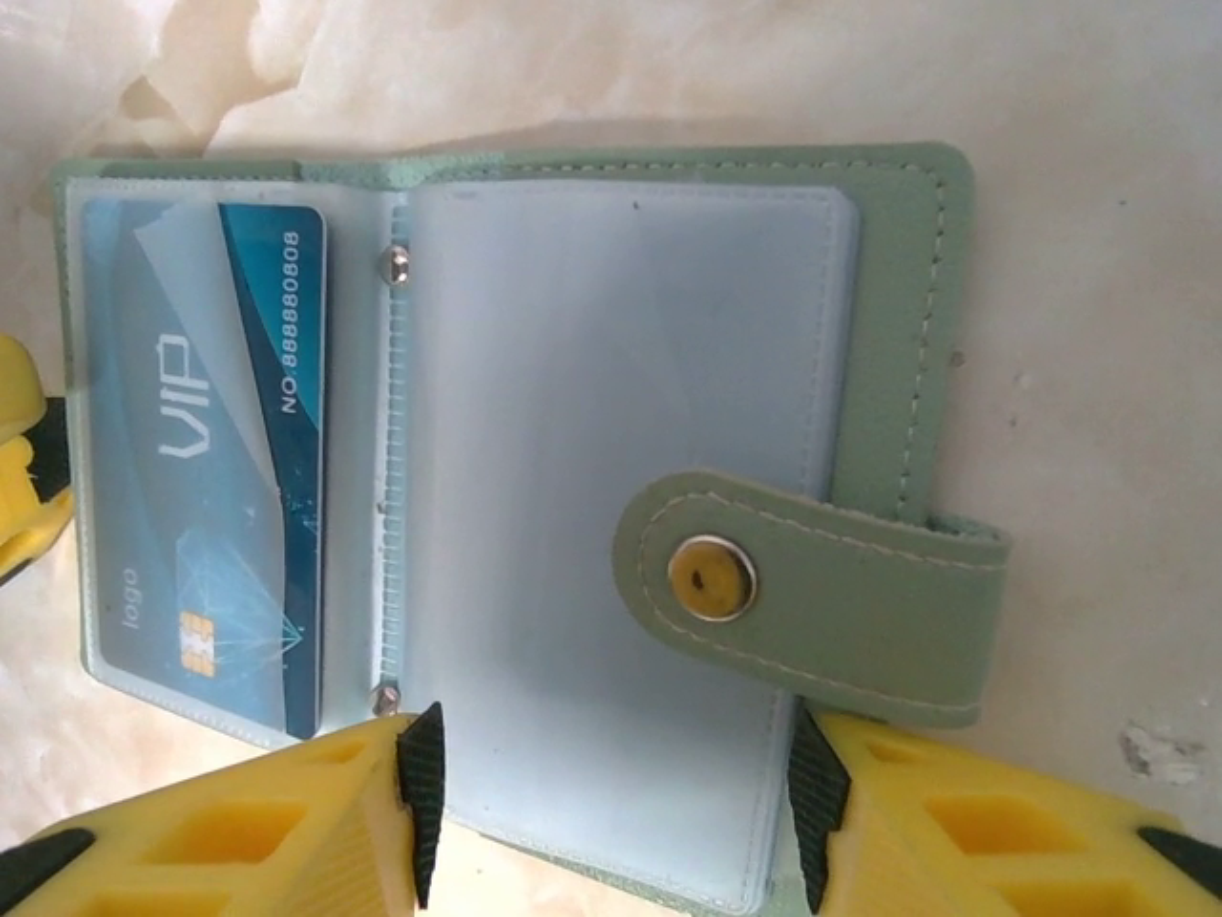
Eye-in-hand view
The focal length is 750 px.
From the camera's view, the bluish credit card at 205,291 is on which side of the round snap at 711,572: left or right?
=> left
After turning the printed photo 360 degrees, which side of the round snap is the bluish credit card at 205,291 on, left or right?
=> left
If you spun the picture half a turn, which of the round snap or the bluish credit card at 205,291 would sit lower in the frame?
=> the bluish credit card
